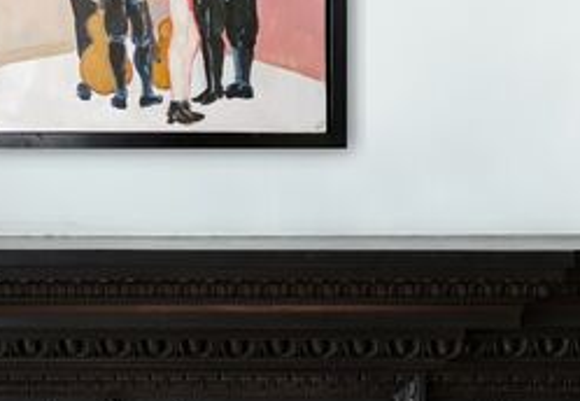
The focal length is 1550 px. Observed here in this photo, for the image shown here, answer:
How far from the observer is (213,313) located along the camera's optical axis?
1858 mm

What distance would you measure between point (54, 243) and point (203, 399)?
28 cm

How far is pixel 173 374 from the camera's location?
1979 millimetres

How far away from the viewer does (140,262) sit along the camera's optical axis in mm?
1800

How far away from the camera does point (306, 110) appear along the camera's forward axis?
2219mm

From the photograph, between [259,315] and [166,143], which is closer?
[259,315]

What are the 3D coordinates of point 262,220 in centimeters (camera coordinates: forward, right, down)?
(223, -4, 3)

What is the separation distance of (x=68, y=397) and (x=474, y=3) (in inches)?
31.8

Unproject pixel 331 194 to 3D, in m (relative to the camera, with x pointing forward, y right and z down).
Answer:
(2.23, 0.06, -0.01)

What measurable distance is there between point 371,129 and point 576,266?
1.59ft

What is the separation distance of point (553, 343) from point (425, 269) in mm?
264

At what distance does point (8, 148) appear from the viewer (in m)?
2.21

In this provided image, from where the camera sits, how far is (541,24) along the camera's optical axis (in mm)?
2231

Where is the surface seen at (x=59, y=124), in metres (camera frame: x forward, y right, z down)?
(2.21, -0.33, -0.11)

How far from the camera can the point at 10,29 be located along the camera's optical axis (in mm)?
2204

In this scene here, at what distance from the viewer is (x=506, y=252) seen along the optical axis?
182 cm

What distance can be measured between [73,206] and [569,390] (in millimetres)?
743

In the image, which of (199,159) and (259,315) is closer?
(259,315)

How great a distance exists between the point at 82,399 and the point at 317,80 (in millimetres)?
574

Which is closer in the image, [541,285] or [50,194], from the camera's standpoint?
[541,285]

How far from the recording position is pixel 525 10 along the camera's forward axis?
2231 mm
